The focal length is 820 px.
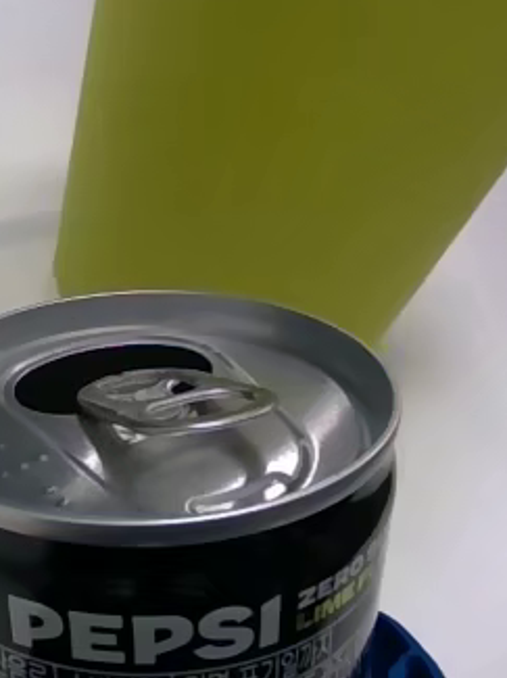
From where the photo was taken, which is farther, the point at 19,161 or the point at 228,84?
the point at 19,161

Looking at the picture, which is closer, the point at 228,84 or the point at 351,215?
the point at 228,84

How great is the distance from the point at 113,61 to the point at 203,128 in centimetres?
4.7

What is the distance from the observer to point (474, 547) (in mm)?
336

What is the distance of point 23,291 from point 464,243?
0.340 m

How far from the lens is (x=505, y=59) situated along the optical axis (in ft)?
0.848

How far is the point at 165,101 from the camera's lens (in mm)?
276

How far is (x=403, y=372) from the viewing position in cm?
42.4

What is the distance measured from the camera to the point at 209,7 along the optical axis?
0.252 m

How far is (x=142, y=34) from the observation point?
0.273 m

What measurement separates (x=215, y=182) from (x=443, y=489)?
16.8cm

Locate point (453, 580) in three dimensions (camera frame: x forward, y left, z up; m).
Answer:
(0.316, -0.075, -0.091)

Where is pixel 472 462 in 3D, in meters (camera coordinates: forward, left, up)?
(0.383, -0.099, -0.056)

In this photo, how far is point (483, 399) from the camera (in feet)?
1.406

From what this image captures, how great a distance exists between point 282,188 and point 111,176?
0.229 ft

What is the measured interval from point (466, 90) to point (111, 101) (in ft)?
0.402

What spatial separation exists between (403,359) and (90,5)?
0.480 m

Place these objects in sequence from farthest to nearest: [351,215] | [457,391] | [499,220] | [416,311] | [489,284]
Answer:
1. [499,220]
2. [489,284]
3. [416,311]
4. [457,391]
5. [351,215]

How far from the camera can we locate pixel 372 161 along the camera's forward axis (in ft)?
0.900

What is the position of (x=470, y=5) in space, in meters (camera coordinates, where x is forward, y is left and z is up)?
(0.241, -0.061, 0.095)

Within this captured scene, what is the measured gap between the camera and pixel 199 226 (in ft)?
0.966

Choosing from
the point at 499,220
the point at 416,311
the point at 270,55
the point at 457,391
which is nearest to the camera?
the point at 270,55

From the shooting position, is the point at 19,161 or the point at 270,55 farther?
the point at 19,161
